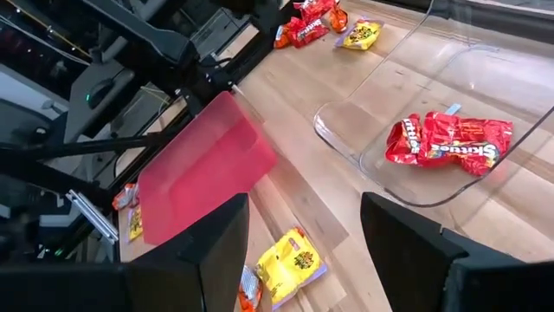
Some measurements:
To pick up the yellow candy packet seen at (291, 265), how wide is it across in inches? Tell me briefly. About 3.0 in across.
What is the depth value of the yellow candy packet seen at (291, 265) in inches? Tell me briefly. It's about 13.7 in away.
